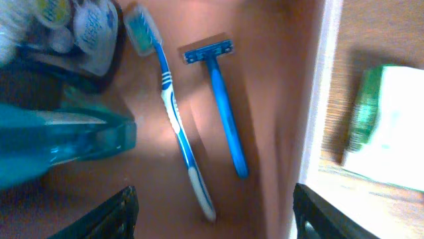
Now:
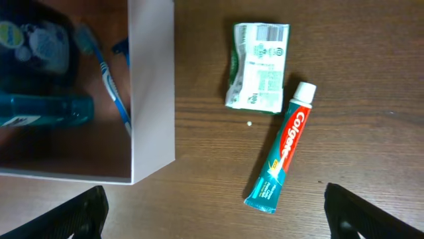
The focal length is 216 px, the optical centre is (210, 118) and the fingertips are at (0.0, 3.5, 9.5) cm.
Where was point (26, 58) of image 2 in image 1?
[66, 47]
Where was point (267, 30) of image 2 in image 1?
out of view
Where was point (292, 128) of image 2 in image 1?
out of view
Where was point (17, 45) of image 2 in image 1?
[58, 23]
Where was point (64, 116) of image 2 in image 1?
[103, 149]
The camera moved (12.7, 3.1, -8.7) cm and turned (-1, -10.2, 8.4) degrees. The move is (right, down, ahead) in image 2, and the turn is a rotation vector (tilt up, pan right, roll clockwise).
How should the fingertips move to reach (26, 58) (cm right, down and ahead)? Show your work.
Match in image 1: (66, 47)
Lens distortion: small
Corrected for the turn = (66, 47) rotated by (1, 10.2, -8.4) degrees = (108, 67)
Disparity in x = 108 - 26 = 82 px
Pixels from centre = 108 - 210 = -102 px
Depth = (focal length × move right - pixels from centre × move ahead) / disparity = (216 × 12.7 - (-102) × (-8.7)) / 82 = (2743.2 - 887.4) / 82 = 1855.8 / 82 = 22.6 cm
Right of the camera ≈ -19.5 cm
Down from the camera ≈ -6.4 cm
From the fingertips = (right, down, depth) - fingertips = (-19.5, -6.4, 22.6) - (0.0, 3.5, 9.5) = (-19.5, -9.9, 13.1) cm
If I closed now, would that point be between the fingertips? no
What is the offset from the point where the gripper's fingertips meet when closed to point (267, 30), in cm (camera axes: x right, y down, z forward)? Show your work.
Match in image 1: out of view, so can't triangulate
Depth ≈ 21.0 cm
Right of the camera ≈ 5.7 cm
Down from the camera ≈ -8.6 cm
From the fingertips = (right, down, depth) - fingertips = (5.7, -8.6, 21.0) - (0.0, 3.5, 9.5) = (5.7, -12.1, 11.5) cm
If I closed now, would that point be between the fingertips? no
